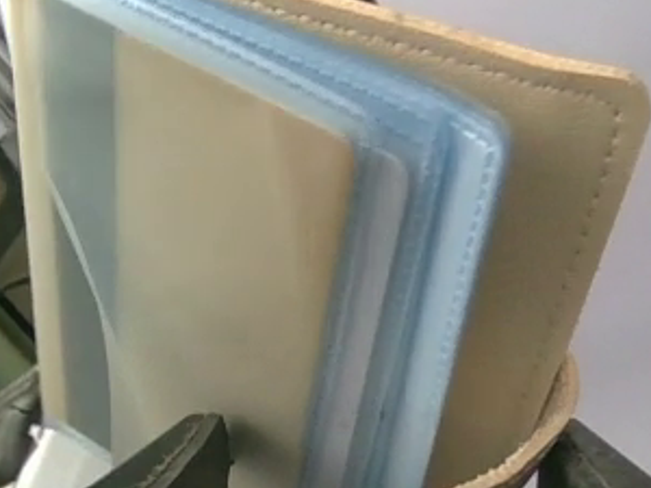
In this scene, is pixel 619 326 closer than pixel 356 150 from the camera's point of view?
No

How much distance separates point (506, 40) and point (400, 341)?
542 millimetres

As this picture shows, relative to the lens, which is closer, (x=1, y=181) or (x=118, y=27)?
(x=118, y=27)

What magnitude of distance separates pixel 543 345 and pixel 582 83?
0.04 m

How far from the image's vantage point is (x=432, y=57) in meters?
0.12

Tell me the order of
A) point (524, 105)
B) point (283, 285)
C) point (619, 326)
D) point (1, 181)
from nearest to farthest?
point (524, 105) → point (283, 285) → point (1, 181) → point (619, 326)

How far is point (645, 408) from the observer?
0.72 m

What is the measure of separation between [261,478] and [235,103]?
0.201 ft

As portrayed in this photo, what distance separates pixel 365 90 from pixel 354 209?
0.01 m

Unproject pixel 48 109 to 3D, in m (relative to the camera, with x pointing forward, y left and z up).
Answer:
(0.144, 0.040, 0.020)

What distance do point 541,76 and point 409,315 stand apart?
0.04m

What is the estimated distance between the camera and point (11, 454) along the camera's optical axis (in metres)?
0.65

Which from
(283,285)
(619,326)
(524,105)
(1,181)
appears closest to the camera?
(524,105)

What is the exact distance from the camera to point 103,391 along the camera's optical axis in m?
0.16

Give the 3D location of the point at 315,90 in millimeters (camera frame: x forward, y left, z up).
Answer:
(120, 1, 19)

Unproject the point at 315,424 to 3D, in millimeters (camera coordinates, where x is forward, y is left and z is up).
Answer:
(140, 1, -27)

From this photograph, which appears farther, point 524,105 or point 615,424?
point 615,424

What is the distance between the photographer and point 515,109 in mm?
113

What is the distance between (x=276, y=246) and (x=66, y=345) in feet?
0.18

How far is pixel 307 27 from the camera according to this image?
119 millimetres

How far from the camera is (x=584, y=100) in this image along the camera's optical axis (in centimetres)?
11.0

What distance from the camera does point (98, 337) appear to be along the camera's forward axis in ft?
0.52

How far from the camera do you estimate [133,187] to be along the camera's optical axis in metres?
0.14
